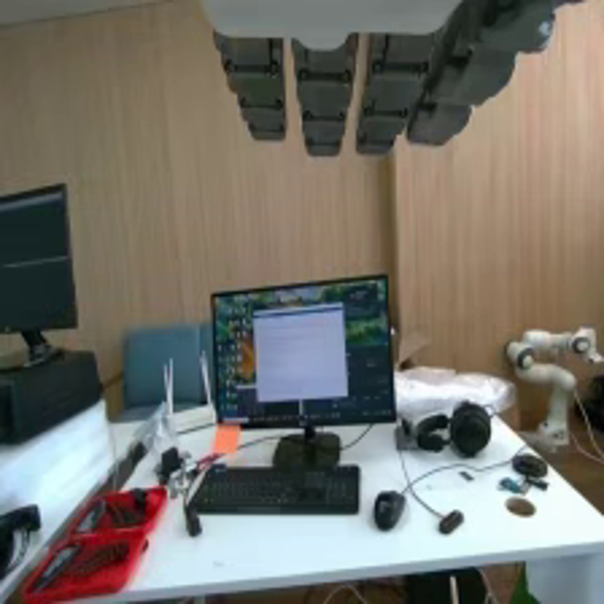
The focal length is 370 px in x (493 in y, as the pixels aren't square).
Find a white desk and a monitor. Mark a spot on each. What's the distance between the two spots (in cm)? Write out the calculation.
White desk: at (289, 559), depth ~ 77.6 cm
Monitor: at (303, 354), depth ~ 108.6 cm
Difference across the image ~ 29.4 cm
Depth difference = 108.6 - 77.6 = 31.0 cm
Total distance = sqrt(difference across the image**2 + depth difference**2) = sqrt(29.4**2 + 31.0**2) = 42.7 cm
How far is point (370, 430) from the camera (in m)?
1.207
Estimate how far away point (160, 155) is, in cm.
255.9
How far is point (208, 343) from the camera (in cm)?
253.1
